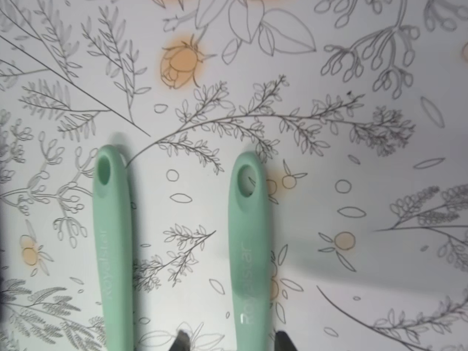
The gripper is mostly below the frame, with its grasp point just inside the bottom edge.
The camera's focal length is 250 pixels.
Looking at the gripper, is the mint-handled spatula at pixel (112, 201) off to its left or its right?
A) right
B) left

B) left

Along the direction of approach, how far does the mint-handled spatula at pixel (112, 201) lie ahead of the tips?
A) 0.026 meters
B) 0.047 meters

B) 0.047 meters

